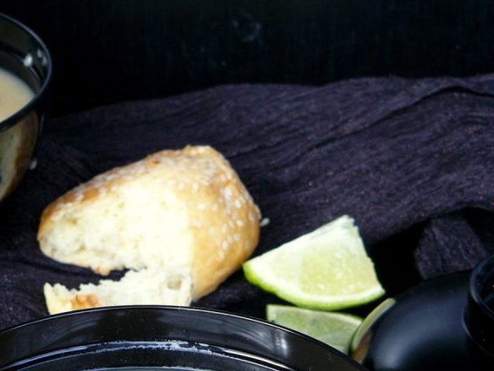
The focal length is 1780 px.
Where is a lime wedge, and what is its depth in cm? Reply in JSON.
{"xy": [318, 268], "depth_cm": 57.8}
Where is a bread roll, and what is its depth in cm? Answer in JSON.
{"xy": [158, 218], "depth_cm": 58.8}
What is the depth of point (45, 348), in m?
0.452
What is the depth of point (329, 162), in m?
0.643
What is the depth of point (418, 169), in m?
0.627
